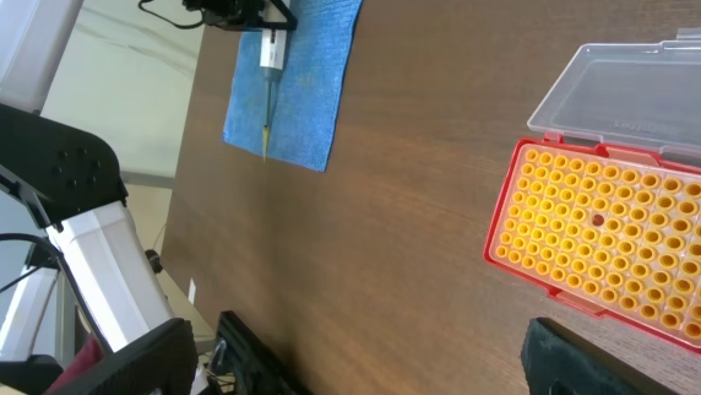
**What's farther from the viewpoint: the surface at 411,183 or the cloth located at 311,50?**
The cloth located at 311,50.

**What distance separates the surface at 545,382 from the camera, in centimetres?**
Roughly 8.5 centimetres.

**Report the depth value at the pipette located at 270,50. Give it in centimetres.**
Roughly 57.0 centimetres.

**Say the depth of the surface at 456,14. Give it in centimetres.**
Roughly 37.0 centimetres.

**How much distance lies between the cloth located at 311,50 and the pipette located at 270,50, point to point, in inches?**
Roughly 2.9 inches.

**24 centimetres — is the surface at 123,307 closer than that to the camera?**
Nope.

